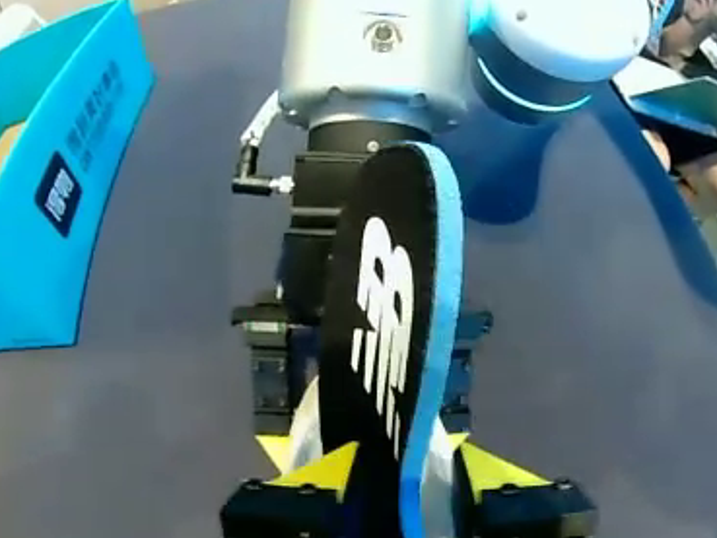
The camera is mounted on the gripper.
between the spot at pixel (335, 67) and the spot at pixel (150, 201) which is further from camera When the spot at pixel (335, 67) and the spot at pixel (150, 201) are compared by camera distance, the farther is the spot at pixel (150, 201).
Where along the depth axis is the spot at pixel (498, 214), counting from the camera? Looking through the camera, the spot at pixel (498, 214) is about 35.4 cm away.
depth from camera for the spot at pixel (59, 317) The camera sees the spot at pixel (59, 317) at a depth of 27.1 cm.
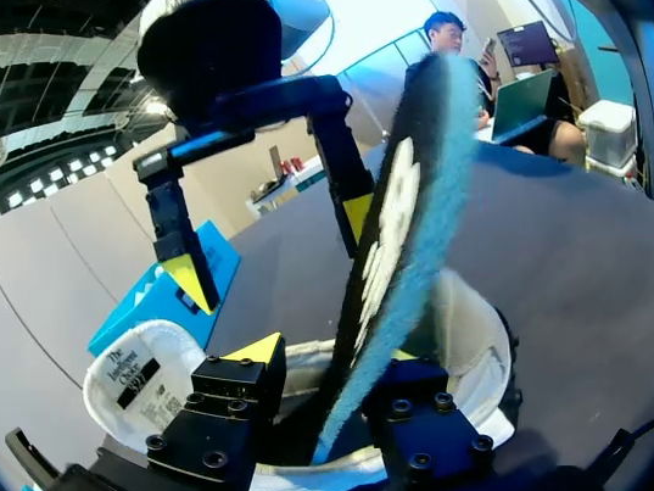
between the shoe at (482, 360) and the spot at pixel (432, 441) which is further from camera When the shoe at (482, 360) and the spot at pixel (432, 441) are compared by camera distance, the farther is the shoe at (482, 360).
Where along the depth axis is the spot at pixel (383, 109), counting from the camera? Looking through the camera, the spot at pixel (383, 109) is about 175.3 cm away.
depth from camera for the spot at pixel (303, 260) The camera sees the spot at pixel (303, 260) at a depth of 46.4 cm.
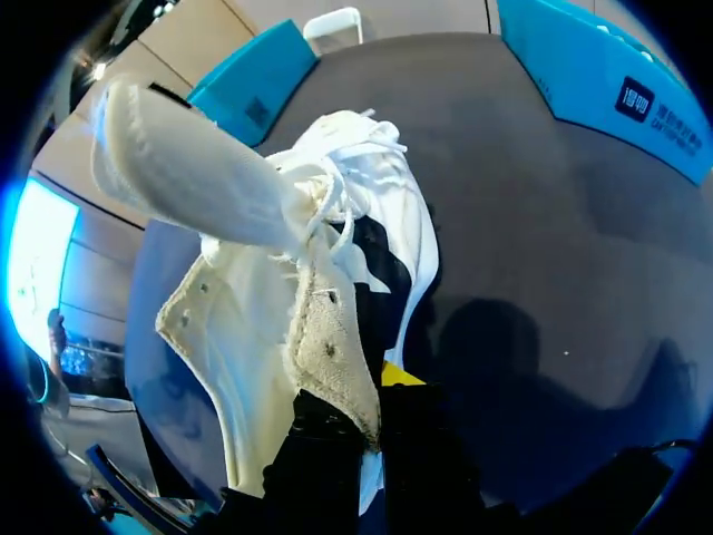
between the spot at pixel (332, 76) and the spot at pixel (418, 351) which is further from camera When the spot at pixel (332, 76) and the spot at pixel (418, 351) are compared by camera distance, the farther is the spot at pixel (332, 76).
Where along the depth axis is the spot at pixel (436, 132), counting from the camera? Looking through the camera, the spot at pixel (436, 132) is about 20.1 cm away.
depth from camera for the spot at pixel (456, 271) The camera sees the spot at pixel (456, 271) at a depth of 16.3 cm.
